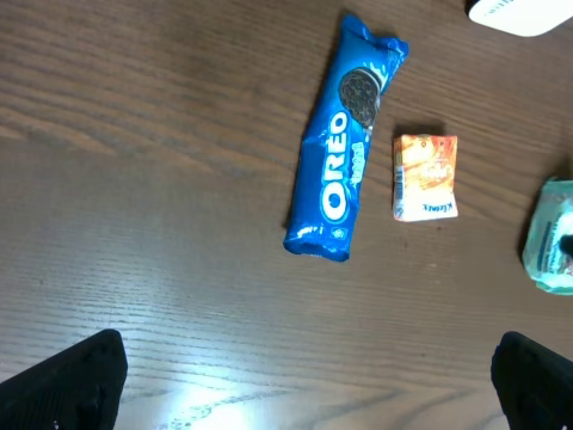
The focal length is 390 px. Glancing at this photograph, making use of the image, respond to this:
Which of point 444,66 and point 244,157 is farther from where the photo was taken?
point 444,66

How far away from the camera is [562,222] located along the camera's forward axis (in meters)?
0.365

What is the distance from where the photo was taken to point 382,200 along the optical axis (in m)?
0.352

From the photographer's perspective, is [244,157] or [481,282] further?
[481,282]

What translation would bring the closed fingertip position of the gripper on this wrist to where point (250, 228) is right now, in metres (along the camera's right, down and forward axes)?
(-0.034, -0.023, 0.232)

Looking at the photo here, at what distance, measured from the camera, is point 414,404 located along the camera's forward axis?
1.242 feet

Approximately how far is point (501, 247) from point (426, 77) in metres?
0.190

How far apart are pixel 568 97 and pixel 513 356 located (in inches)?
16.77

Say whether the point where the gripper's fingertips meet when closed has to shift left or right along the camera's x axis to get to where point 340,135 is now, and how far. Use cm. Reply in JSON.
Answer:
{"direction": "right", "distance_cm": 3.9}

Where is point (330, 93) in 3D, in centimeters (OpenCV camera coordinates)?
(3.5, -9.7, 30.9)

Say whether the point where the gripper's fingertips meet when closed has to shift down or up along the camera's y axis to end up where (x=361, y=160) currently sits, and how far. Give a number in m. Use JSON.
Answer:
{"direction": "up", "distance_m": 0.078}

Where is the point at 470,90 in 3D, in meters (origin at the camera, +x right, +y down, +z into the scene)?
(0.178, -0.121, 0.364)

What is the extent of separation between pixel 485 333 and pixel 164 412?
12.52 inches

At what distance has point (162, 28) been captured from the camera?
299mm

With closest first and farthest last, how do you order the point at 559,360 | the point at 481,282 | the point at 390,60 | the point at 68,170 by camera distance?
1. the point at 559,360
2. the point at 68,170
3. the point at 390,60
4. the point at 481,282

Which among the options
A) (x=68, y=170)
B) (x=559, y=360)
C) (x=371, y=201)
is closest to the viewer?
(x=559, y=360)

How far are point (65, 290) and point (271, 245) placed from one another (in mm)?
160

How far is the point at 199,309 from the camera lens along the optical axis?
32.3 cm

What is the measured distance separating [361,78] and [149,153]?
175 millimetres

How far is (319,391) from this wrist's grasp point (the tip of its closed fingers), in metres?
0.290

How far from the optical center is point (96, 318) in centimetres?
30.5

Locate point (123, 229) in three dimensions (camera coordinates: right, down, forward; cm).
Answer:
(-12.5, 1.1, 30.5)

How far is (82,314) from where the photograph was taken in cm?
30.3

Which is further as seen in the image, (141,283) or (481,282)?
(481,282)

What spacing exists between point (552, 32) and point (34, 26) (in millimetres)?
465

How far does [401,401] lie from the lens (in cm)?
37.5

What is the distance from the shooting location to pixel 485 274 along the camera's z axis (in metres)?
0.385
